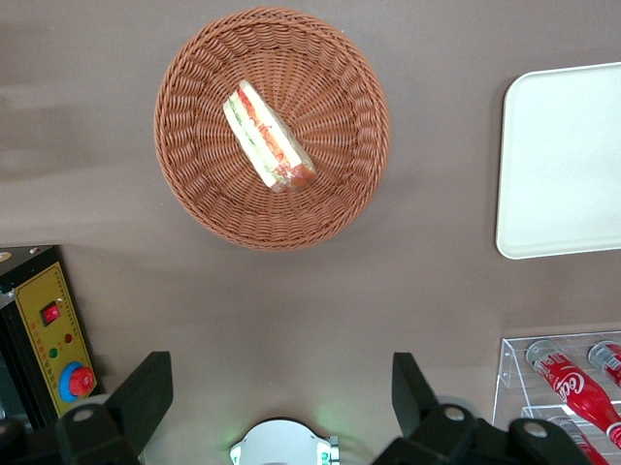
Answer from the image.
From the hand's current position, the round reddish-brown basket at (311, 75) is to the right.
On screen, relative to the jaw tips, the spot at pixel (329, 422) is lower.
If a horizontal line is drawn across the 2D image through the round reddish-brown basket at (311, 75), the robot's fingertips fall below it.
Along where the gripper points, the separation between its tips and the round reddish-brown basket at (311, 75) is 0.35 meters.
